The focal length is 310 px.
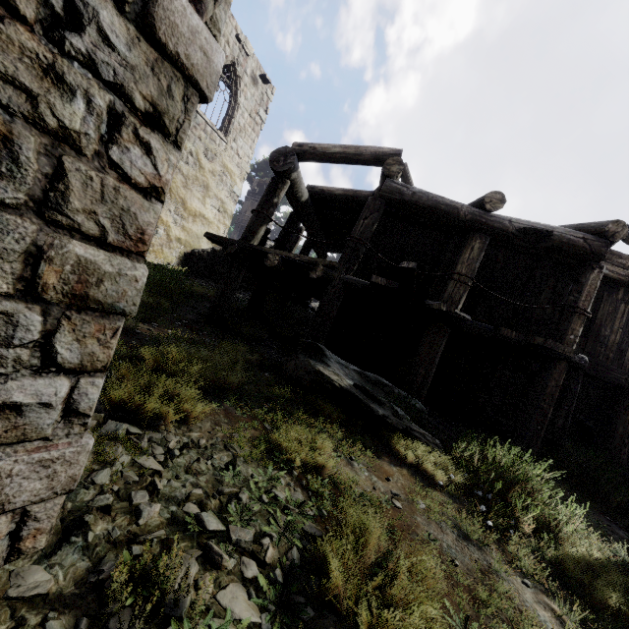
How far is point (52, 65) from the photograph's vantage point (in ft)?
4.04

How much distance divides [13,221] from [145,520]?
73.5 inches

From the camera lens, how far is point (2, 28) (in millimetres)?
1098

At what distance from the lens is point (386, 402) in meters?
5.05

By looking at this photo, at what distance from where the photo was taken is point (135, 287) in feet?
5.59

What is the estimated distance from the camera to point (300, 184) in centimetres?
792

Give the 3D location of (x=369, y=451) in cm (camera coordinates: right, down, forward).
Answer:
(75, 187, 430)

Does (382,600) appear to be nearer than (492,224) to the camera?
Yes

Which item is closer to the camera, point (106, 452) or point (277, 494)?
point (106, 452)

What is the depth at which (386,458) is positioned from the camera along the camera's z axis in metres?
4.33

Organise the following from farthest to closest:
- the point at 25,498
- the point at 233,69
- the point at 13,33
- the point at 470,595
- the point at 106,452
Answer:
the point at 233,69
the point at 470,595
the point at 106,452
the point at 25,498
the point at 13,33

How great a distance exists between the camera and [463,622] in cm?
228

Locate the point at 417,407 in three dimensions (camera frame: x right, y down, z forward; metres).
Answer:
(1.88, 1.70, 5.76)

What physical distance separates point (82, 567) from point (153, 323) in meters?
4.46

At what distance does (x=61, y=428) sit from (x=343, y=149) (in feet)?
23.8

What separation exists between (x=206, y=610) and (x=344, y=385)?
3516 millimetres

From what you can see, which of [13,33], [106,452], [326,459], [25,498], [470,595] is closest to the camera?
[13,33]

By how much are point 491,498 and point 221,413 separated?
362cm

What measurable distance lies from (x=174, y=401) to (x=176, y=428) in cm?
27

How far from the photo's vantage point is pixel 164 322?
5.86 m

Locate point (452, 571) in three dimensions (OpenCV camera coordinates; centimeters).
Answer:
(122, 227, 277)

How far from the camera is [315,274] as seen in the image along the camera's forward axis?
21.6ft

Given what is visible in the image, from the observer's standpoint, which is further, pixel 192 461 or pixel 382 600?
pixel 192 461
